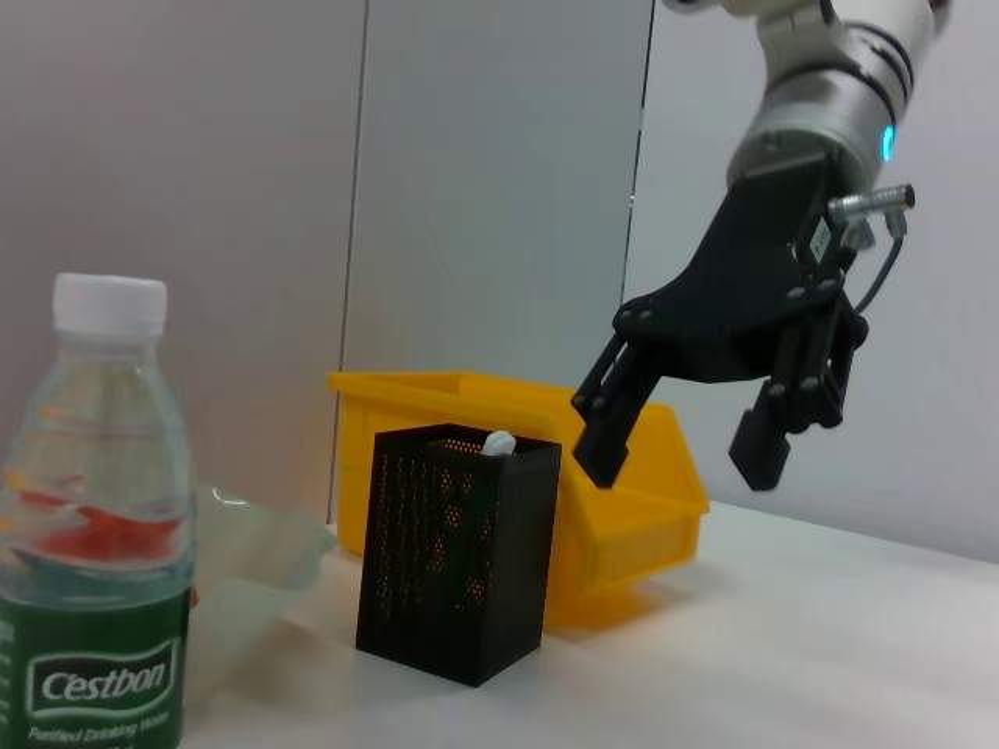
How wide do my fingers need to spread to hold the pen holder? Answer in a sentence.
Side to side, the width of the pen holder is about 3.8 inches.
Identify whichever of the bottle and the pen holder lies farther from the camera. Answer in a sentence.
Of the bottle and the pen holder, the one with the larger depth is the pen holder.
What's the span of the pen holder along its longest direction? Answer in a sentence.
Taking its longest dimension, the pen holder measures about 5.3 inches.
